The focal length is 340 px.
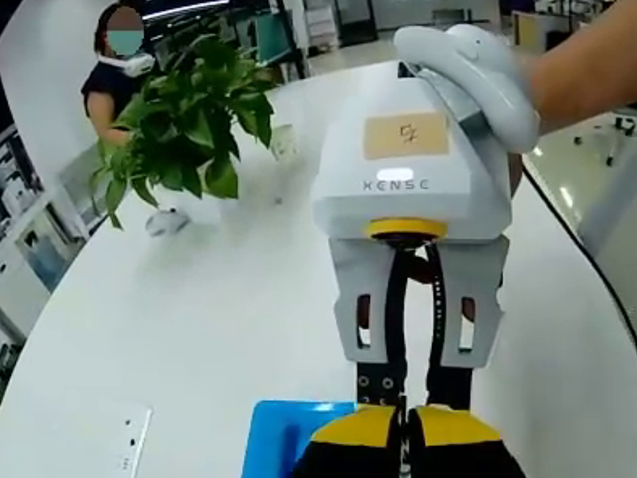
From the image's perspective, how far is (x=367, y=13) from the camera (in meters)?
5.499

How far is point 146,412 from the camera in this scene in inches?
14.55

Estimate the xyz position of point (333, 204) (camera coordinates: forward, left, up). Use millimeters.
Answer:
(103, -4, 10)

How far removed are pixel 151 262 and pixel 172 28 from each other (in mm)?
5908

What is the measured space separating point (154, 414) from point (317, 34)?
7030 mm

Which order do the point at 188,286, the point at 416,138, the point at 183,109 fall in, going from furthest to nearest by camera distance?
the point at 188,286 > the point at 183,109 > the point at 416,138

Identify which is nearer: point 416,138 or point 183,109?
point 416,138

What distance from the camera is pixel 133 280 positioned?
0.625 meters

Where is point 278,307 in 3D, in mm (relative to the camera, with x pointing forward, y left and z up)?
(442, 54, -88)

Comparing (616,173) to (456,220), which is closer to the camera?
(456,220)

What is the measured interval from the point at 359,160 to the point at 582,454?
299 mm

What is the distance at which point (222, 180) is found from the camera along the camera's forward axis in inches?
21.78

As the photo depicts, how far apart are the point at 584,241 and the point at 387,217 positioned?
417 millimetres

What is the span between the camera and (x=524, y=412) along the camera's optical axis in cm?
23.5

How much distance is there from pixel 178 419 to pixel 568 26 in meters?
5.645

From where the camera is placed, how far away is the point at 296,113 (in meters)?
1.133

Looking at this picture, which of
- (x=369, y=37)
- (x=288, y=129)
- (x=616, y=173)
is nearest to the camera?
(x=616, y=173)

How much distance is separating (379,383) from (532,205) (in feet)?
1.378

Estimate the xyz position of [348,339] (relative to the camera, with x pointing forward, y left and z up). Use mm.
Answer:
(165, -14, -50)

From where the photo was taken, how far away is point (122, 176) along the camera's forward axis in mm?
510

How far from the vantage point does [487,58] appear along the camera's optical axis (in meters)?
0.084

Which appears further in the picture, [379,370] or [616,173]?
[616,173]

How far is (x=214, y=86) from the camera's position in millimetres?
528
